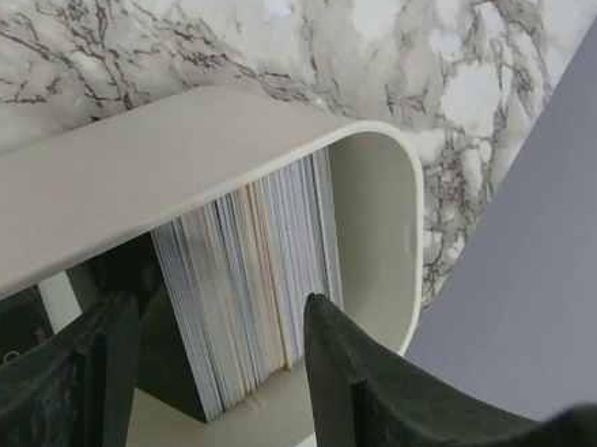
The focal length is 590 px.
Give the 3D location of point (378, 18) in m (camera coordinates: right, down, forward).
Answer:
(0.034, -0.089, 0.261)

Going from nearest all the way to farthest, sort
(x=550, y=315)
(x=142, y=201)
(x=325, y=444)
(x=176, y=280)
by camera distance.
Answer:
(x=325, y=444) → (x=142, y=201) → (x=176, y=280) → (x=550, y=315)

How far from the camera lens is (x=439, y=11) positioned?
0.286 metres

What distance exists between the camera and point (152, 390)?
199 millimetres

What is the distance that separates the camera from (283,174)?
0.177 metres

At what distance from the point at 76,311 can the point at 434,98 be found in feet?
0.667

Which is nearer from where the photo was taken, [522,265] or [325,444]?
[325,444]

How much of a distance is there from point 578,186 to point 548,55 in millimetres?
88

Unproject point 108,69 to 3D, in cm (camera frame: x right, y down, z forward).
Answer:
(-6.2, -5.0, 18.7)

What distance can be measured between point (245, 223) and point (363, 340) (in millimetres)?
75

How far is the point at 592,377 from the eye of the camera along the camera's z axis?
352mm

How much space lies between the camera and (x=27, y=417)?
0.071 metres

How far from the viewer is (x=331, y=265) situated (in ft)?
0.667

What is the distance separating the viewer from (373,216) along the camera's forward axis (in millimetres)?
199

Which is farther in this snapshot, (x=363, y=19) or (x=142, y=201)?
(x=363, y=19)

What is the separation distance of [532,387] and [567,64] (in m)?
0.200

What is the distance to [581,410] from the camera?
35 millimetres

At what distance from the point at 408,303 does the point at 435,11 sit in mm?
151

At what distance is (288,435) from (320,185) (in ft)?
0.267

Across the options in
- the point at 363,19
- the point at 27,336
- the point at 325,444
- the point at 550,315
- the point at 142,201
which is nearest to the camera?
the point at 325,444

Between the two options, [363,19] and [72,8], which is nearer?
[72,8]

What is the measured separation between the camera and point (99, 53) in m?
0.183

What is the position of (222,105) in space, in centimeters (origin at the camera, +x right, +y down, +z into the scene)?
(-2.5, -3.8, 18.8)
